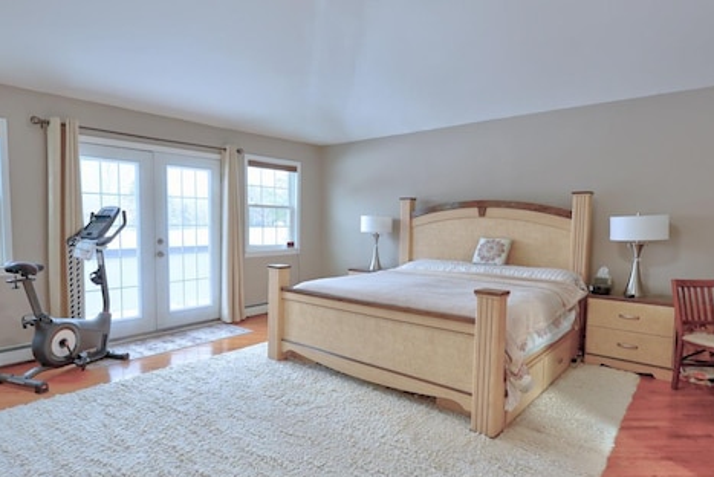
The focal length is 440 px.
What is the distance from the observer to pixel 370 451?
2333mm

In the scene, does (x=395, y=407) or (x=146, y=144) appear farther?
(x=146, y=144)

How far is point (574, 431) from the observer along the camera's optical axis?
8.91ft

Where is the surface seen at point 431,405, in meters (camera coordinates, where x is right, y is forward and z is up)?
(0.48, 2.95, -1.12)

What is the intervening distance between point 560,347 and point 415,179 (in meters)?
2.62

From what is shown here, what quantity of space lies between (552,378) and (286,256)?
3535mm

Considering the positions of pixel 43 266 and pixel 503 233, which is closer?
pixel 43 266

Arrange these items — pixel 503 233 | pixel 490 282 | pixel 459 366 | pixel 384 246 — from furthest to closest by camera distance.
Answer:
pixel 384 246 → pixel 503 233 → pixel 490 282 → pixel 459 366

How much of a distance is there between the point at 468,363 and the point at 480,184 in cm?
276

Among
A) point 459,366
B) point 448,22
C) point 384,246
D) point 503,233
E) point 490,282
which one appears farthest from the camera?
point 384,246

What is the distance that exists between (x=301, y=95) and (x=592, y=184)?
2.92m

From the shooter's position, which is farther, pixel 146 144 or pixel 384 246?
pixel 384 246

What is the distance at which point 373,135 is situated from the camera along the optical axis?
18.7ft

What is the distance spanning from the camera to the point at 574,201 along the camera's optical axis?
4.32 m

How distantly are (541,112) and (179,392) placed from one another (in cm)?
419

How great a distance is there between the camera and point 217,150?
497 cm

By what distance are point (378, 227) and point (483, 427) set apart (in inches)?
123

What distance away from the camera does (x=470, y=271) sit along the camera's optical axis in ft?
14.7

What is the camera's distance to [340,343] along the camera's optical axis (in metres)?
3.34

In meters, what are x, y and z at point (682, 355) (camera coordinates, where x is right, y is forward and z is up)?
(2.40, 3.55, -0.88)

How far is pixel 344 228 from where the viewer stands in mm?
6186

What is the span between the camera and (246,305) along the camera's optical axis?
541 centimetres

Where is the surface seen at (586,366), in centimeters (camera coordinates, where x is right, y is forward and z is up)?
(193, 397, -110)
